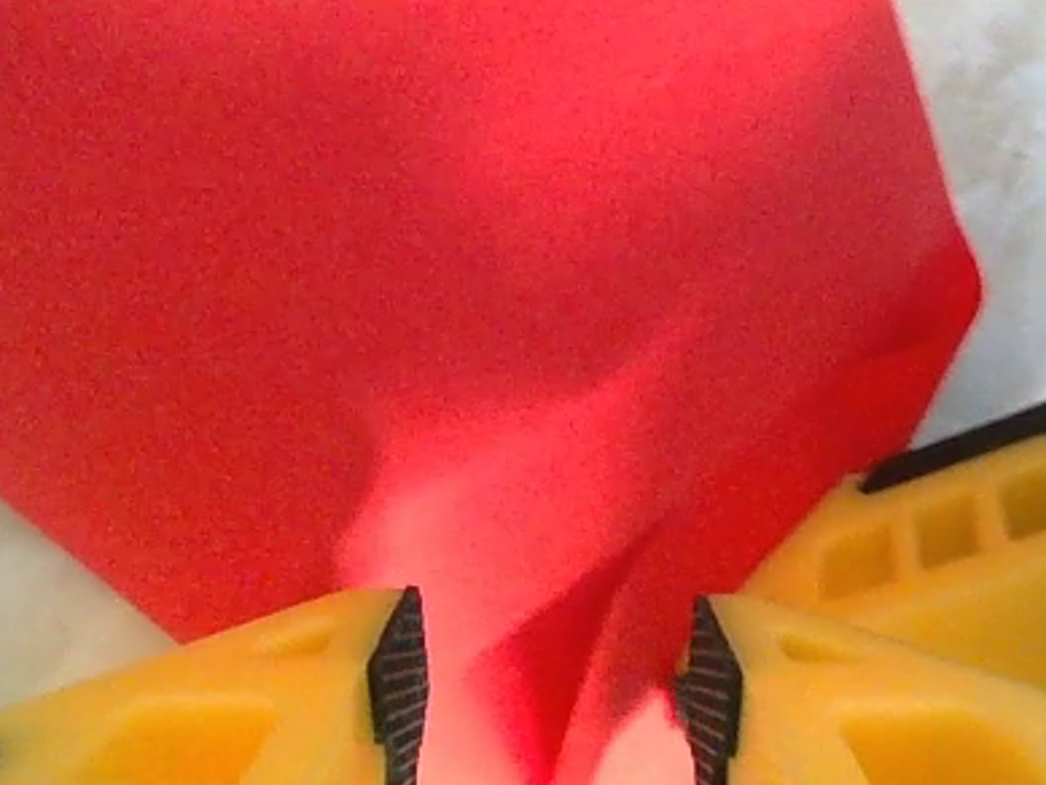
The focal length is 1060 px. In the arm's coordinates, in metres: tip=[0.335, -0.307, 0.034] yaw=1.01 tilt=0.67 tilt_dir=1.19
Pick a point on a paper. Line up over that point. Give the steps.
Paper: pixel (380, 60)
Where the gripper would land: (449, 545)
Offset right in the picture ≈ -0.006 m
Offset up in the picture ≈ 0.049 m
Picture right, in the arm's axes = (cos(yaw), sin(yaw)) = (cos(1.01), sin(1.01)) = (0.532, 0.847)
Picture up, in the arm's axes = (-sin(yaw), cos(yaw)) = (-0.847, 0.532)
Move = offset right * picture right + offset up * picture up = -0.006 * (0.532, 0.847) + 0.049 * (-0.847, 0.532) = (-0.045, 0.021) m
Target = tip + move = (0.335, -0.307) + (-0.045, 0.021) = (0.290, -0.286) m
Distance to move = sqrt((-0.045)^2 + 0.021^2) = 0.050 m
Lined up before moving (within 0.02 m)? 0.050 >= 0.02, so no
